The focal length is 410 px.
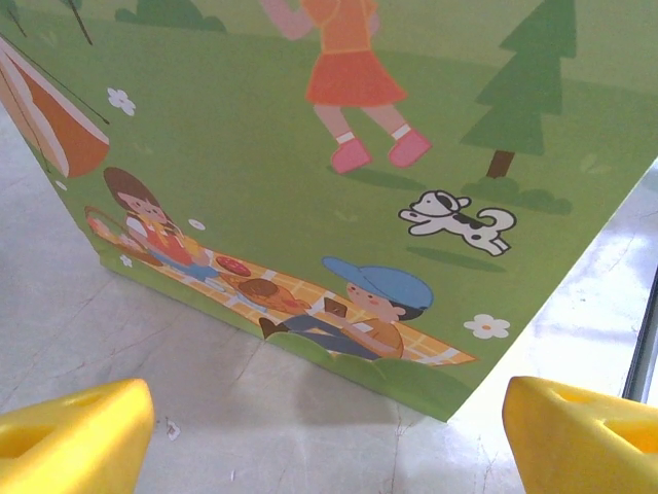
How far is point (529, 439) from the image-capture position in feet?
0.271

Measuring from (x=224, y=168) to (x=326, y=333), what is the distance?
0.086 m

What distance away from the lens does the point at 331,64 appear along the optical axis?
8.4cm

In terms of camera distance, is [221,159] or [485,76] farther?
[221,159]

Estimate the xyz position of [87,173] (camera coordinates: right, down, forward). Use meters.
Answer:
(-0.090, -0.029, 0.152)

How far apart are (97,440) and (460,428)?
161 mm

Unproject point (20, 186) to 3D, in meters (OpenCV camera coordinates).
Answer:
(-0.214, -0.043, 0.282)

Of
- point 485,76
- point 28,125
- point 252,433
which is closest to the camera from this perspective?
point 485,76

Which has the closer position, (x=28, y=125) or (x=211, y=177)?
(x=211, y=177)

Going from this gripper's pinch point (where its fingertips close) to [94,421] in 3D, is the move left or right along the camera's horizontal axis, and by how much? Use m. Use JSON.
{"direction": "left", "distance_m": 0.042}

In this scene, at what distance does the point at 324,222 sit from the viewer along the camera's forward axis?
0.122 meters

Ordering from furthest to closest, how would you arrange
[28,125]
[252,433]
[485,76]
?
[252,433], [28,125], [485,76]

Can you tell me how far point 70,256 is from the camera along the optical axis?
24.4cm

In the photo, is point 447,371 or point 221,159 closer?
point 221,159

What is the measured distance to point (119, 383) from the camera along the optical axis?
8.6 centimetres

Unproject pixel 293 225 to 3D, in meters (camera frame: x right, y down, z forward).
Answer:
(-0.009, -0.007, 0.127)

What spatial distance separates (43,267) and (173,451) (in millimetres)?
142

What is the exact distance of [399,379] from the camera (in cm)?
17.3

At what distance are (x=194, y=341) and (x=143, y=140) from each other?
12.1 centimetres

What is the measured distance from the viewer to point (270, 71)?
0.088 meters

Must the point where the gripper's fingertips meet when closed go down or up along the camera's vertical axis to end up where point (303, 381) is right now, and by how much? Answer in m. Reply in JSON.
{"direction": "down", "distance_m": 0.030}

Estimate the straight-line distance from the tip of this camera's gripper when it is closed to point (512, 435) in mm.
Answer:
42

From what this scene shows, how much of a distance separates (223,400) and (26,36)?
0.158 metres

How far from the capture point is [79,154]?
0.473ft

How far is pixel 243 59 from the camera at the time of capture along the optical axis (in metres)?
0.088

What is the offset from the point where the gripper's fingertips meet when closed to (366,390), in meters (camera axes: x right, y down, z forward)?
(0.020, 0.034, 0.103)

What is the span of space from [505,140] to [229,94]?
63 millimetres
